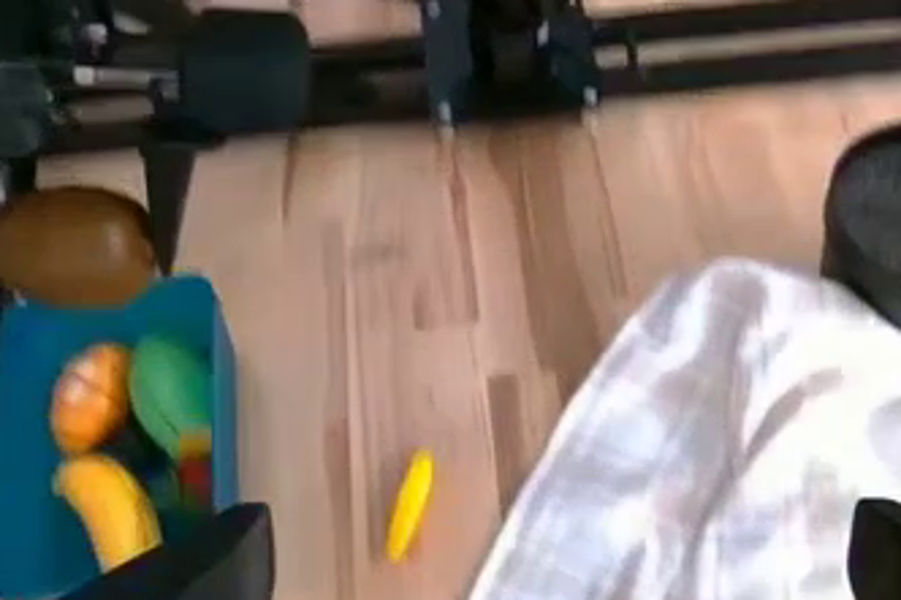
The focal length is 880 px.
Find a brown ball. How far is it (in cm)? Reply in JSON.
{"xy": [66, 237], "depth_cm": 34.3}
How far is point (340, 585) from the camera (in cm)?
50.5
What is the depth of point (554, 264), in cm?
60.1
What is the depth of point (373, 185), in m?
0.639
